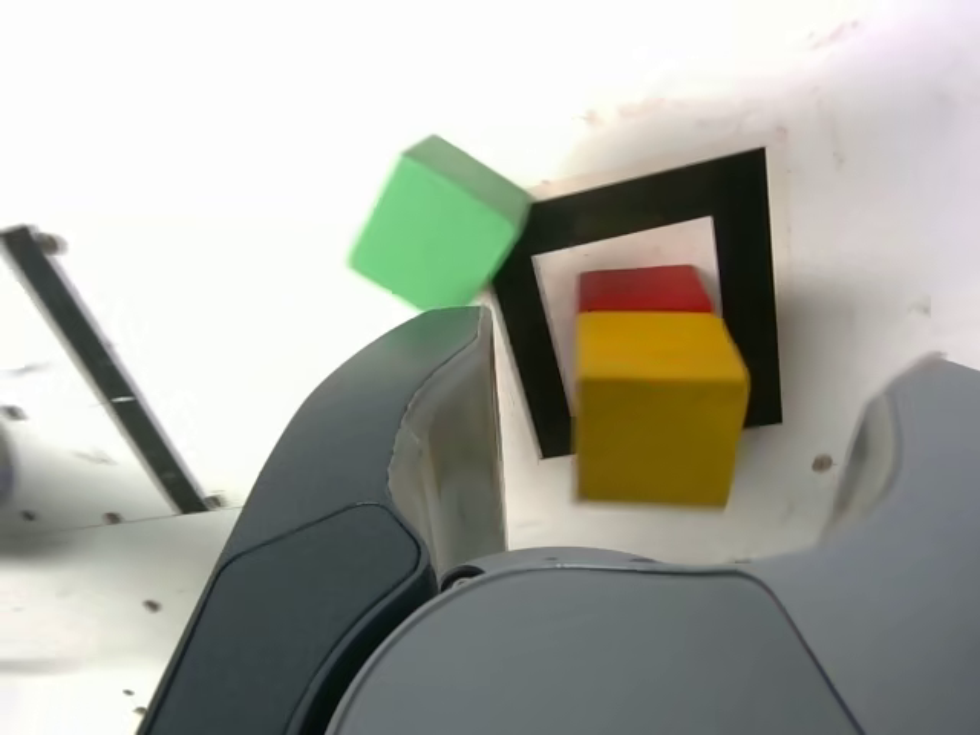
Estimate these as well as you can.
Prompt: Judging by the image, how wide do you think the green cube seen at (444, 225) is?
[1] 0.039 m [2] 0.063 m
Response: [1] 0.039 m

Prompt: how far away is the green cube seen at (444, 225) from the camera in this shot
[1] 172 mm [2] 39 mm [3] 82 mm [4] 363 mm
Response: [1] 172 mm

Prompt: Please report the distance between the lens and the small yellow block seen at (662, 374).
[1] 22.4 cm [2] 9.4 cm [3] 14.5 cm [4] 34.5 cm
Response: [3] 14.5 cm

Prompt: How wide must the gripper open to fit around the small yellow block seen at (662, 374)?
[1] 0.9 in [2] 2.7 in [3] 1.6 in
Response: [3] 1.6 in

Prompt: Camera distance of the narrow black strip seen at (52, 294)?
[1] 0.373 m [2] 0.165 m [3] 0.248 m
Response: [3] 0.248 m

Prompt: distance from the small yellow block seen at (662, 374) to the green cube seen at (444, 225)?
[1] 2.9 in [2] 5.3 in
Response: [1] 2.9 in

